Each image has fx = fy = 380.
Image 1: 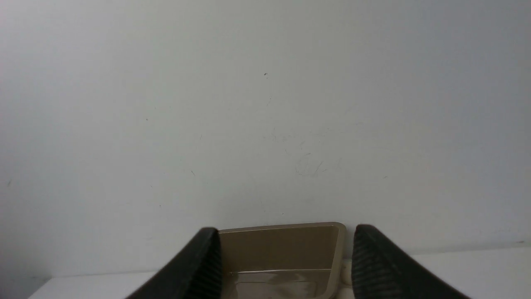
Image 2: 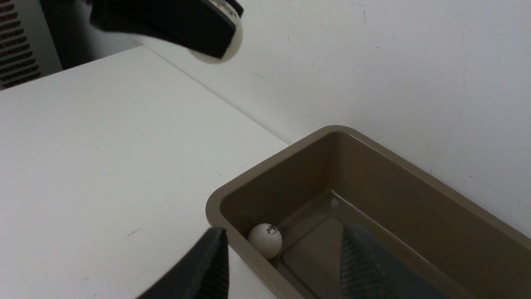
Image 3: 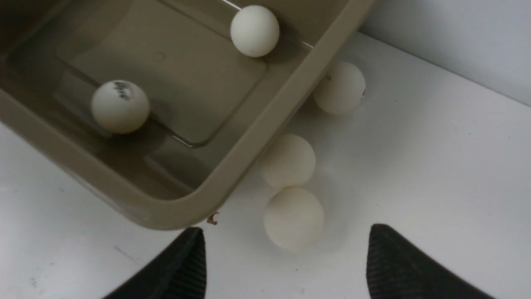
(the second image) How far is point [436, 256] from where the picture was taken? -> The depth is 44.6 cm.
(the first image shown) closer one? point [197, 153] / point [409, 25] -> Point [409, 25] sits closer.
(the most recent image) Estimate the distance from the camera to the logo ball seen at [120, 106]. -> That's 27.5 cm.
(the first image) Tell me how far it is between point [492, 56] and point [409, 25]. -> Straight line: 13.7 cm.
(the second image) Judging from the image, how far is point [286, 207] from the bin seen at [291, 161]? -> The distance is about 6.7 cm.
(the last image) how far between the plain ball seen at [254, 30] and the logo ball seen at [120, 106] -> Somewhere around 12.0 cm.
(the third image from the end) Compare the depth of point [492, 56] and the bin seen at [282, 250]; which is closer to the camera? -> Point [492, 56] is nearer.
